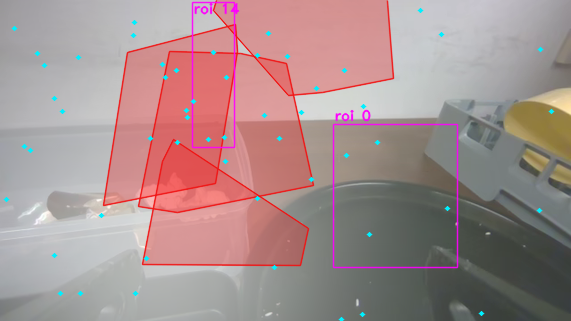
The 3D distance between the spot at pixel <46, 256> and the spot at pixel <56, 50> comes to 46 cm.
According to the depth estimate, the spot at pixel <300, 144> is 55 cm from the camera.
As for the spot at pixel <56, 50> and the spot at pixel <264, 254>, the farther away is the spot at pixel <56, 50>.
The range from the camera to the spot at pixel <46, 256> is 20 cm.
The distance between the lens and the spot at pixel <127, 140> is 35 cm.
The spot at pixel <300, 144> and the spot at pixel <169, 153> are 25 cm apart.
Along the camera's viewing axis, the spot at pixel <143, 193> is 34 cm out.
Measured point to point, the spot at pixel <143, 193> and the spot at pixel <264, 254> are 16 cm apart.
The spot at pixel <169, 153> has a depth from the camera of 37 cm.
